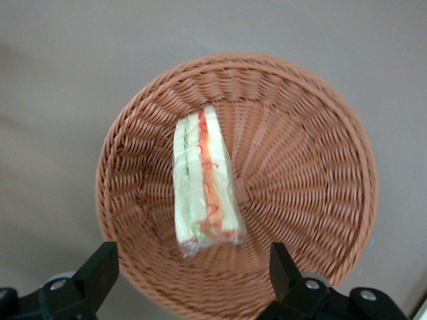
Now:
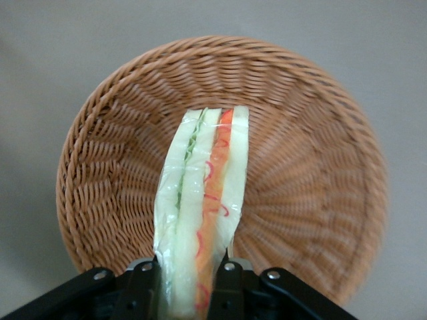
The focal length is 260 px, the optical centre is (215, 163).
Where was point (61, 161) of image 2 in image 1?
[97, 201]
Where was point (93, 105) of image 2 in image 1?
[110, 146]
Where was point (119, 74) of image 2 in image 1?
[123, 115]
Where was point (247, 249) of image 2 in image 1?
[272, 225]
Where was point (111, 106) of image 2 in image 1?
[123, 143]
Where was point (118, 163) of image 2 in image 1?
[141, 189]
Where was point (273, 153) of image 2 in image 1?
[266, 138]
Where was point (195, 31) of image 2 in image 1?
[170, 62]
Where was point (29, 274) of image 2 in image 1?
hidden
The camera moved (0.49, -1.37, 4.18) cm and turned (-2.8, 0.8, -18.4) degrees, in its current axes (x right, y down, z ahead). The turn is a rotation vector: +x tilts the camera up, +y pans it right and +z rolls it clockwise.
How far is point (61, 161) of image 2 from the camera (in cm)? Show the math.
Same point in image 1: (97, 201)
Lens distortion: small
With the camera's turn undone = (97, 201) rotated by (2.8, -0.8, 18.4) degrees = (89, 149)
Shift in x = 89 - 61 = 28 px
Pixels from centre = 89 - 215 = -126 px
Depth = (focal length * move right - pixels from centre * move ahead) / shift = (260 * 0.49 - (-126) * 4.18) / 28 = (127.4 - (-526.68)) / 28 = 654.08 / 28 = 23.4 cm
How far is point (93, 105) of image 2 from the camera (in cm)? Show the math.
Same point in image 1: (110, 146)
Lens distortion: small
With the camera's turn undone = (110, 146) rotated by (2.8, -0.8, 18.4) degrees = (118, 100)
Shift in x = 118 - 93 = 25 px
Pixels from centre = 118 - 215 = -97 px
Depth = (focal length * move right - pixels from centre * move ahead) / shift = (260 * 0.49 - (-97) * 4.18) / 25 = (127.4 - (-405.46)) / 25 = 532.86 / 25 = 21.3 cm
